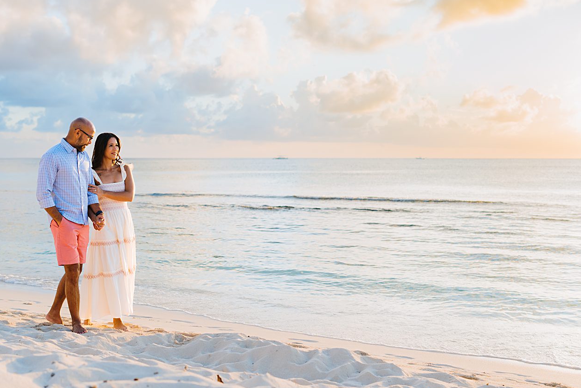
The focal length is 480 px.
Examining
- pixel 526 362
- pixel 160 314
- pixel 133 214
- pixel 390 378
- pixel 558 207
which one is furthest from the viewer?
pixel 558 207

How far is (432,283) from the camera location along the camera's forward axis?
392 inches

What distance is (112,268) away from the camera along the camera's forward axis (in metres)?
5.50

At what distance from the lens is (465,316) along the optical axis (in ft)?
25.7

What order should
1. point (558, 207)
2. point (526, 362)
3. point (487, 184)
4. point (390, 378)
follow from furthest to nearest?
point (487, 184) > point (558, 207) > point (526, 362) > point (390, 378)

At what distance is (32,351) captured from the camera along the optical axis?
402cm

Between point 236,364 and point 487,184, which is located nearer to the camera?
point 236,364

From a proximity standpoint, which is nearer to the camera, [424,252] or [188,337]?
[188,337]

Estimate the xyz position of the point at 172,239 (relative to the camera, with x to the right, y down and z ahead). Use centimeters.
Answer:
(-399, 152, 1608)

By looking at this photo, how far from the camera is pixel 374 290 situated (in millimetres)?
9391

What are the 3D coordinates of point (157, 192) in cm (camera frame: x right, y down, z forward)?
(-1150, -15, 4068)

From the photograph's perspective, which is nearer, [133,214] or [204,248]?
[204,248]

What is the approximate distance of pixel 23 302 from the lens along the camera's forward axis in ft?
25.5

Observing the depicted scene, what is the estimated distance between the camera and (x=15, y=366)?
3.52 meters

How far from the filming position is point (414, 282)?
10.0m

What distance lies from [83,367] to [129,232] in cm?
234

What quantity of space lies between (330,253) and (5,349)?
395 inches

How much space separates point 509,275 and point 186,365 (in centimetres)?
893

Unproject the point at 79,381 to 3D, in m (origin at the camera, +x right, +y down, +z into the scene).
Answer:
(-1.46, 1.30, 3.32)

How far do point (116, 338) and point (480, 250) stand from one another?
11.8m

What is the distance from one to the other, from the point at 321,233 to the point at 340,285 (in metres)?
8.09

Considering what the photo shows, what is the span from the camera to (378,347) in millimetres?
6376

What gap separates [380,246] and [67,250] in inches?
432
